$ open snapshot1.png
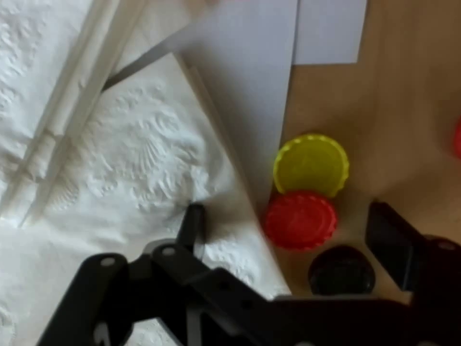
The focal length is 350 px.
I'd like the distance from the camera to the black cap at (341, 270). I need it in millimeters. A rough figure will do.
167 millimeters from the camera.
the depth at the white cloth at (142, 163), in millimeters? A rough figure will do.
Maybe 139 millimeters.
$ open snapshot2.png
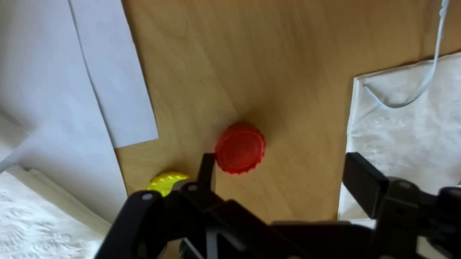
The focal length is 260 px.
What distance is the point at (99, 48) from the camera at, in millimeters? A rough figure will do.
I'd estimate 121 millimeters.
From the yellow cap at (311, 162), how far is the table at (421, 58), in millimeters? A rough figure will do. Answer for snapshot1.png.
Approximately 57 millimeters.
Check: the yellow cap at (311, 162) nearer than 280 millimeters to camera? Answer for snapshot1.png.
Yes
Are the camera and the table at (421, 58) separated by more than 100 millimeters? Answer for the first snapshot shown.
Yes
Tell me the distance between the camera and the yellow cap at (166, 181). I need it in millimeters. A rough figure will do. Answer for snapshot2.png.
Depth: 160 millimeters.
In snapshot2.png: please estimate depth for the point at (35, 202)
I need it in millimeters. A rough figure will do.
Depth: 135 millimeters.
